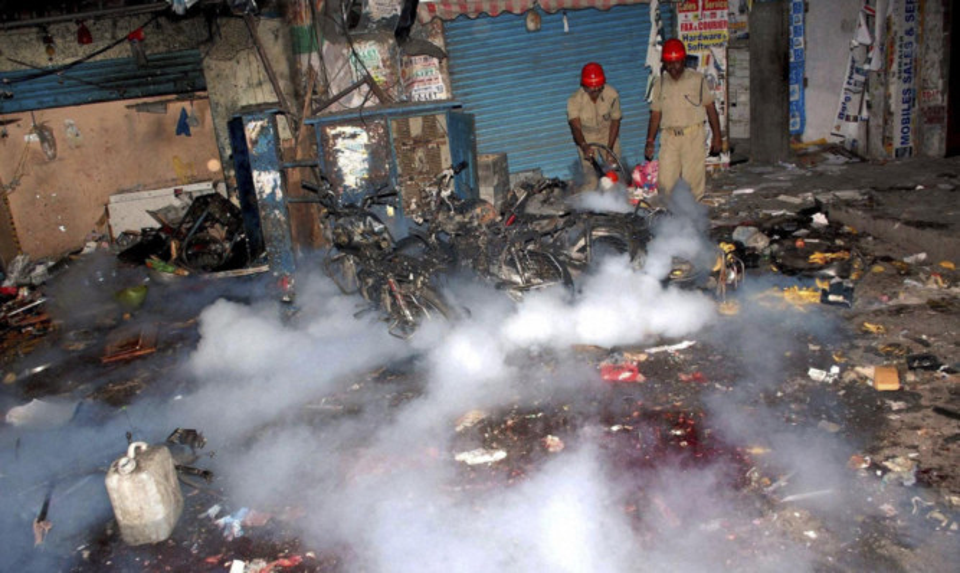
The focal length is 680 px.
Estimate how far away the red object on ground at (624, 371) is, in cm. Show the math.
Opposite edges: (600, 374), (642, 374)
Physical span ≈ 30.9 cm
Span in pixels = 642 - 600 = 42 px
Depth = focal length * physical span / span in pixels = 680 * 30.9 / 42 = 500.3 cm
